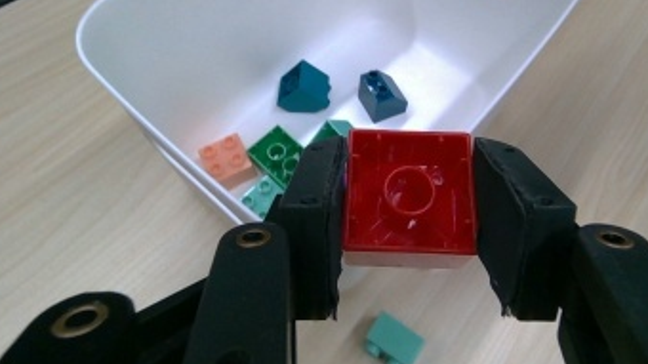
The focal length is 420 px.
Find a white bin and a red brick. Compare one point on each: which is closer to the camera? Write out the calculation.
White bin: at (143, 14), depth ≈ 22.4 cm
Red brick: at (408, 199), depth ≈ 9.7 cm
Depths: 9.7 < 22.4
Closer: red brick
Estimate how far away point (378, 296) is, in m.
0.288
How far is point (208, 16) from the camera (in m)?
0.263
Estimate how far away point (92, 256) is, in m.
0.285
